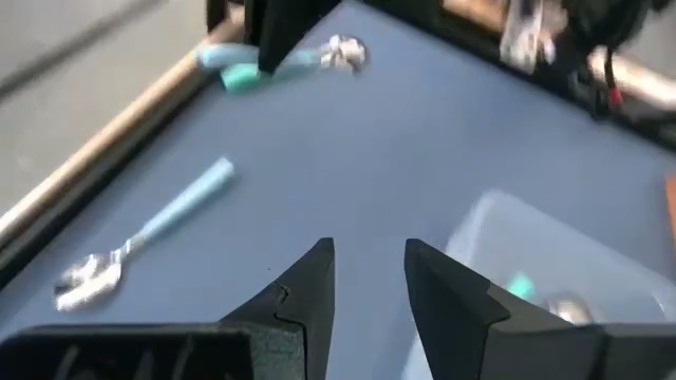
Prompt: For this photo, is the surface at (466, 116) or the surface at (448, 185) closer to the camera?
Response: the surface at (448, 185)

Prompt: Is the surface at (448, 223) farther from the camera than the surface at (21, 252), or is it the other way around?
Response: the surface at (448, 223)

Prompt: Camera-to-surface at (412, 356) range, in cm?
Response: 26.5 centimeters

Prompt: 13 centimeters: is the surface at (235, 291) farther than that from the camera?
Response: yep

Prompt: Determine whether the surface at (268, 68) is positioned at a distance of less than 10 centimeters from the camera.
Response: nope

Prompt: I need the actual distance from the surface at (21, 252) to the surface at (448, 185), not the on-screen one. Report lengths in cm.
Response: 36.2 centimeters

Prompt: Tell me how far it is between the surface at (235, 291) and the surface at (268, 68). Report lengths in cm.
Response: 16.8 centimeters

